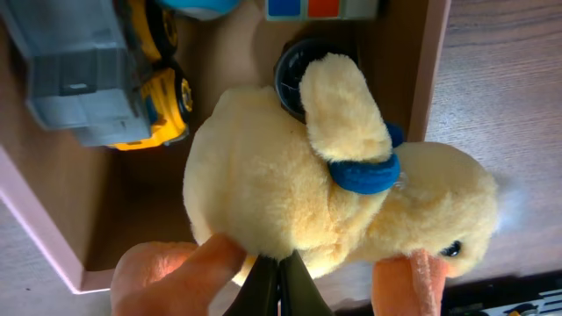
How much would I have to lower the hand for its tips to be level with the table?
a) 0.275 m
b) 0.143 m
b
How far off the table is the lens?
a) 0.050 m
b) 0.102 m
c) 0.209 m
c
